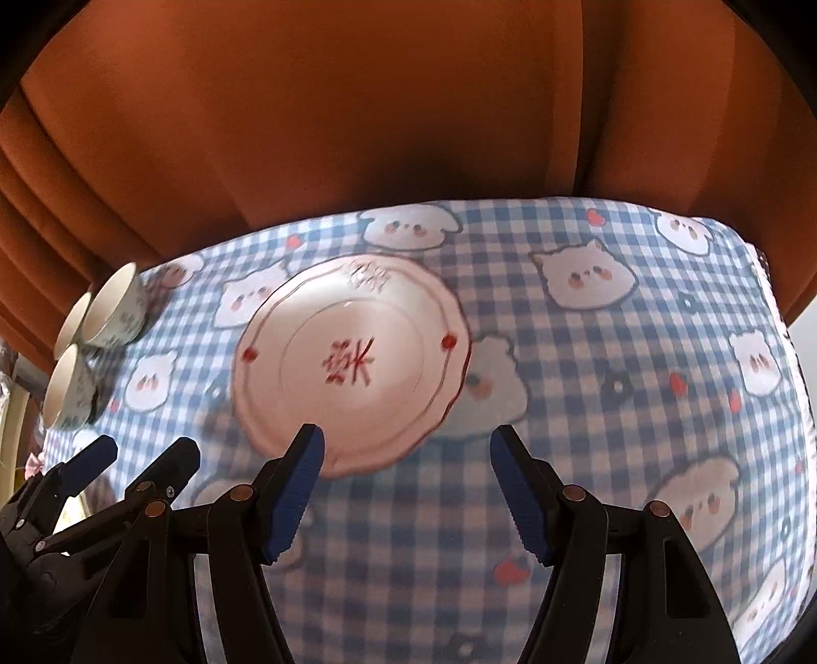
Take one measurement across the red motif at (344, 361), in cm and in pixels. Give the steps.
Physical span ≈ 4.1 cm
Endpoints: (322, 361), (373, 361)
Span in the image = 373 - 322 = 51 px
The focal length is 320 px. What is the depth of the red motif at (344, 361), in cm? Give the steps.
Depth = focal length · physical span / span in the image = 320 · 4.1 / 51 = 25.7 cm
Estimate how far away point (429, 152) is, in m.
0.275
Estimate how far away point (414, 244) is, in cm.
30.2
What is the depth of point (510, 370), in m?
0.222
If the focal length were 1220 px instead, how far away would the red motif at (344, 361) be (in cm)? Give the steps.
Depth = focal length · physical span / span in the image = 1220 · 4.1 / 51 = 98.1 cm
